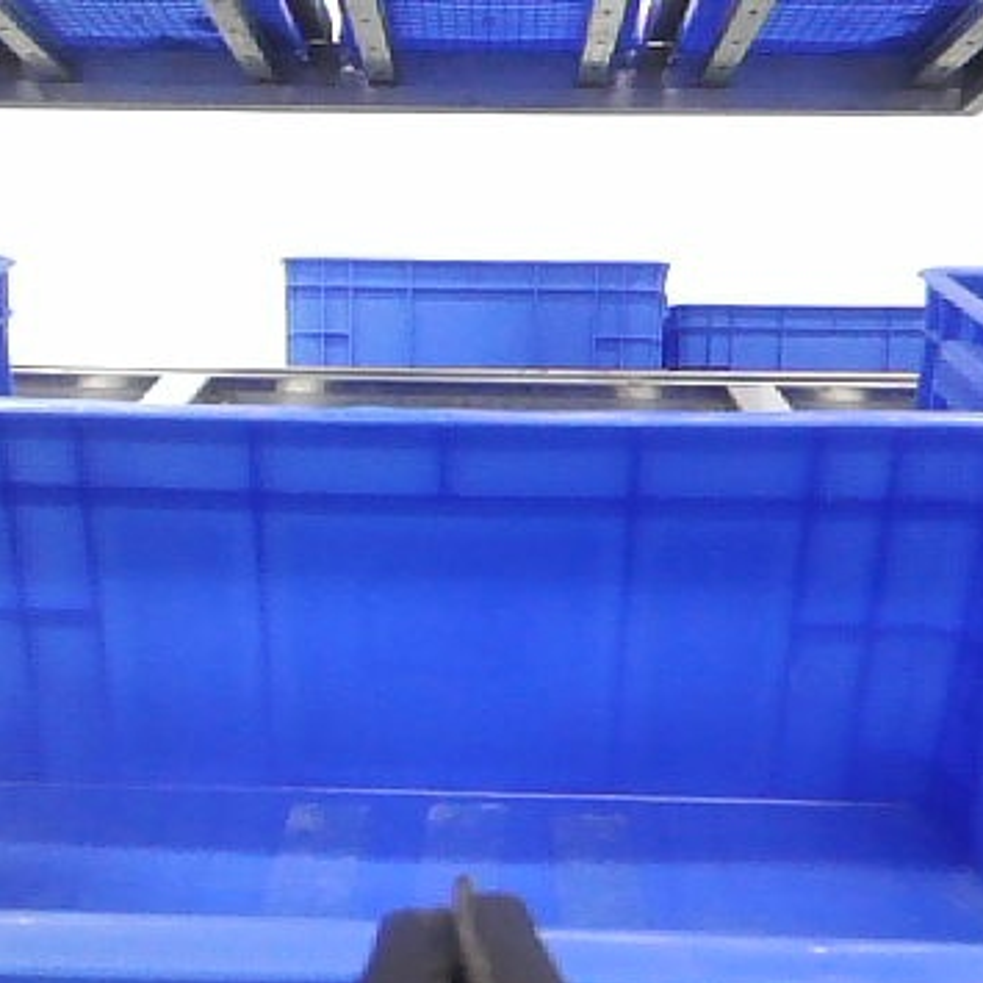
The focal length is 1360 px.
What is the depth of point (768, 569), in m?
0.513
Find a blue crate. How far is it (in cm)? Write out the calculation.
Location: (361, 311)
Edges: (288, 311), (662, 318)
Apparent span = √((662 − 288)² + (318 − 311)²) = 374 px
Physical span ≈ 42.3 cm
Depth = focal length × physical span ÷ apparent span = 1360 × 42.3 ÷ 374 = 153.8 cm
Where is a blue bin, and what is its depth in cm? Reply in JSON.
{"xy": [884, 754], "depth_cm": 54.3}
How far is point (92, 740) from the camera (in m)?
0.553
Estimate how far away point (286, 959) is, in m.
0.212
